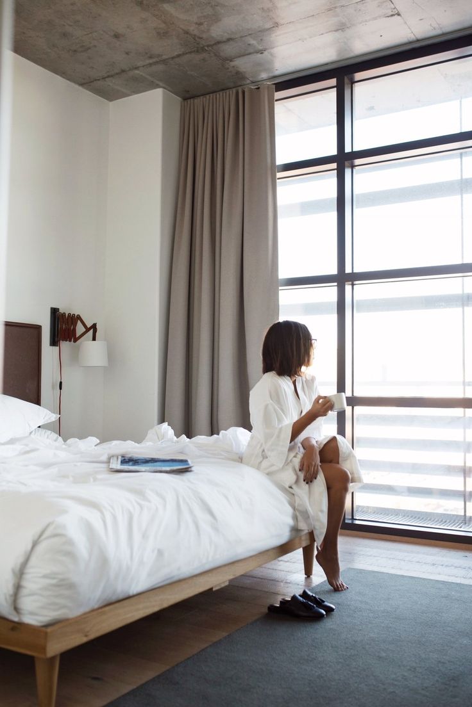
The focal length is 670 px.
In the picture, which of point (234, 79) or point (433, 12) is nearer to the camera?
point (433, 12)

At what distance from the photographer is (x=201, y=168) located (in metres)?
4.65

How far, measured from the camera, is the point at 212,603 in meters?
2.63

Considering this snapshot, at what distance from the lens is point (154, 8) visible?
144 inches

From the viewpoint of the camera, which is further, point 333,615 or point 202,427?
point 202,427

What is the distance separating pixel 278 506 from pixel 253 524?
0.22m

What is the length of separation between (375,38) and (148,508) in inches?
128

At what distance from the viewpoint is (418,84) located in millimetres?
4164

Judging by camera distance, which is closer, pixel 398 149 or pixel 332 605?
pixel 332 605

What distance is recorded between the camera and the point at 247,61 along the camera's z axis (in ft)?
13.9

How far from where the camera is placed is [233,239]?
4.44m

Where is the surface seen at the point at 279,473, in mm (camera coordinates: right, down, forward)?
(176, 481, 2689)

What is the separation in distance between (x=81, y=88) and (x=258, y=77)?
4.05 feet

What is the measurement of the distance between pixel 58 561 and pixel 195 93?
396cm

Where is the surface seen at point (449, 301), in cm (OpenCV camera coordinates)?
(128, -31, 403)

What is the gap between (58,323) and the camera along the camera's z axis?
4.35 m

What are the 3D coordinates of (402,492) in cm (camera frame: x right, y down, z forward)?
(101, 85, 409)

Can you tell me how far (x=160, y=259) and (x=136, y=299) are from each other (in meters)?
0.33

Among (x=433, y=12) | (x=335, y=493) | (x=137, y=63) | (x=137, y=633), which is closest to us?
(x=137, y=633)

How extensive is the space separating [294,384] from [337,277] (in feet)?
4.82

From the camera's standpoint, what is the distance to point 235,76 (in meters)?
4.48

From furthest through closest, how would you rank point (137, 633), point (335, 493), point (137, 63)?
1. point (137, 63)
2. point (335, 493)
3. point (137, 633)

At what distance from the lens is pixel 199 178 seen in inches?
183
